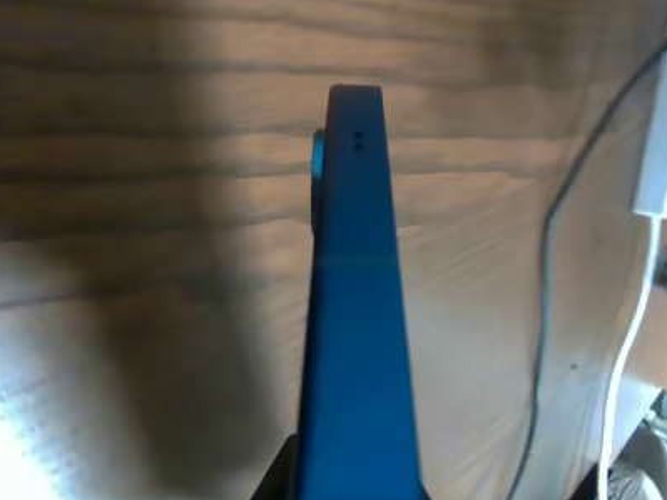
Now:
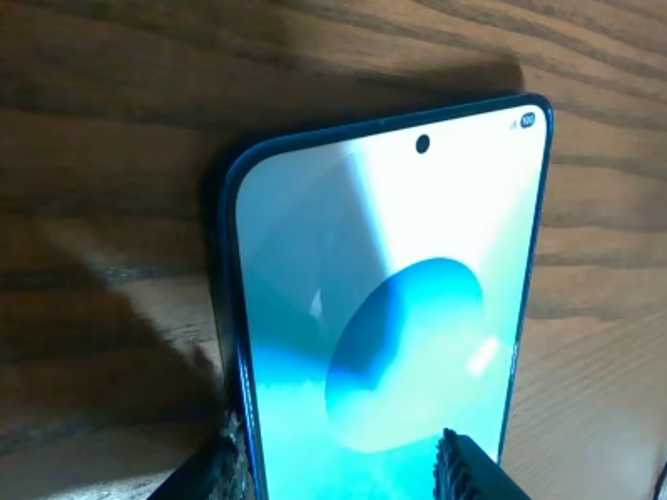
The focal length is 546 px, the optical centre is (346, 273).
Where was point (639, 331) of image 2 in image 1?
[456, 236]
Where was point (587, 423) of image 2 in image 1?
[423, 328]
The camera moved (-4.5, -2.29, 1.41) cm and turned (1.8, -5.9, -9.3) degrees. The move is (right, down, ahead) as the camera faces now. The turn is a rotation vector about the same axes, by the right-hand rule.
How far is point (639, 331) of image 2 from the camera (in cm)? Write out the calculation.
In image 1: (456, 236)
Lens distortion: small
Without the rotation = (456, 236) rotated by (-1.8, 5.9, 9.3) degrees = (519, 276)
Shift in x = 519 - 639 = -120 px
Pixels from centre = 519 - 346 = 173 px
Depth = (focal length · move right - pixels from centre · move ahead) / shift = (546 · (-4.5) - 173 · 1.41) / (-120) = (-2457 - 243.93) / (-120) = -2700.93 / (-120) = 22.5 cm
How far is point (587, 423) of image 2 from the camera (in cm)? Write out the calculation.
In image 1: (423, 328)
Lens distortion: small
Without the rotation = (423, 328) rotated by (-1.8, 5.9, 9.3) degrees = (470, 363)
Shift in x = 470 - 587 = -117 px
Pixels from centre = 470 - 346 = 124 px
Depth = (focal length · move right - pixels from centre · move ahead) / shift = (546 · (-4.5) - 124 · 1.41) / (-117) = (-2457 - 174.84) / (-117) = -2631.84 / (-117) = 22.5 cm
